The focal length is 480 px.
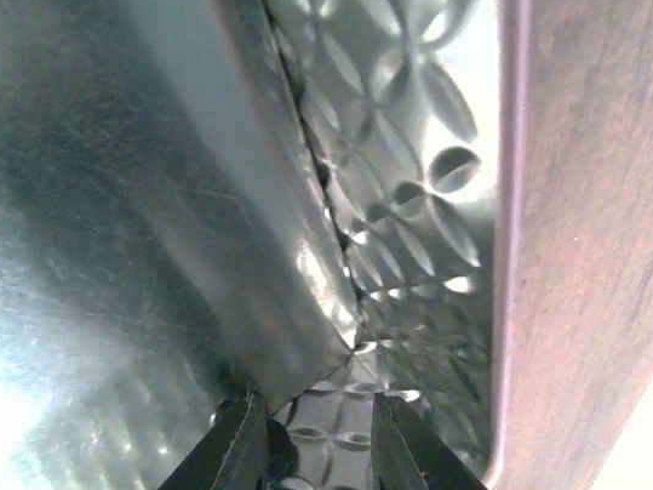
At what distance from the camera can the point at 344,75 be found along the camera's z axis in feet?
0.201

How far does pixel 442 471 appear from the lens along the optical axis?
0.203 ft

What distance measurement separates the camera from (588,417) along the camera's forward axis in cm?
31.6

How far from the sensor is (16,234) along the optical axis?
0.232ft

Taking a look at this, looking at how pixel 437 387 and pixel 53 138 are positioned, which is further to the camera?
pixel 437 387

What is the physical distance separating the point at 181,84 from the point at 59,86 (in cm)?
1.7

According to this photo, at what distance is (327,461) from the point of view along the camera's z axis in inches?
4.02

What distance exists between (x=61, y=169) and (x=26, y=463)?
6.4 centimetres

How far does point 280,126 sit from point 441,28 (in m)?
0.046

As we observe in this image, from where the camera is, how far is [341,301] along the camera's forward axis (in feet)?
0.385

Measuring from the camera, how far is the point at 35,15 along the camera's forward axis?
5.9 centimetres

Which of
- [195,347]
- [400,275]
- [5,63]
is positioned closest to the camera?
[5,63]

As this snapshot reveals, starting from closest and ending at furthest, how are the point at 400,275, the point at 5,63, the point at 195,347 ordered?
the point at 5,63
the point at 400,275
the point at 195,347

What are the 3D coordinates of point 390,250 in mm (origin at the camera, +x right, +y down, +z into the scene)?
(11, 1, 79)

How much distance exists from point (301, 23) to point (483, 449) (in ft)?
0.263

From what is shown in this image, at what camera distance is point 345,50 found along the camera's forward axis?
0.058 meters

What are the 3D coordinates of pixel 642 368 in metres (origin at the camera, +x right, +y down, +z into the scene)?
(0.218, 0.085, 0.327)

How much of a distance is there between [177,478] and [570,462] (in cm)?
38.7

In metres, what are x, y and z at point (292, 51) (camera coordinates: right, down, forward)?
(-0.005, -0.029, 0.071)

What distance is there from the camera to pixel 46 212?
7.1cm

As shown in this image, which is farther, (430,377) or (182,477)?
(430,377)

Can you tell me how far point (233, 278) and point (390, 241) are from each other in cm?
3.7
